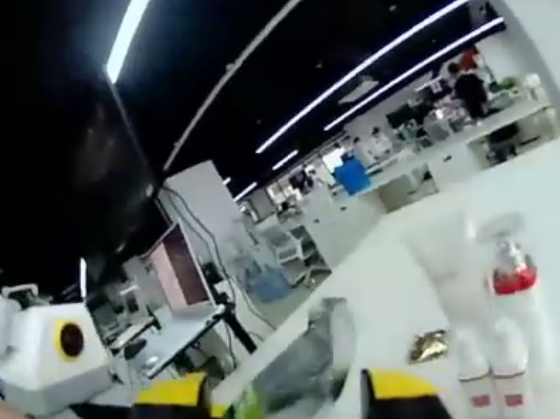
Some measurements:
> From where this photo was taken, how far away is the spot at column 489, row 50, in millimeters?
3602 mm
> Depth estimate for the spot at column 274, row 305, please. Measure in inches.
138.1 in
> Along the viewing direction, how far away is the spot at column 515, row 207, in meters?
0.514 m
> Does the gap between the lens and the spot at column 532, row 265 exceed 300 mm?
no
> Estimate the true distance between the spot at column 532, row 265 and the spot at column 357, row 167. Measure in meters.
2.978 m
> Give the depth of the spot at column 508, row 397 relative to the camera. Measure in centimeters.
13.4 cm
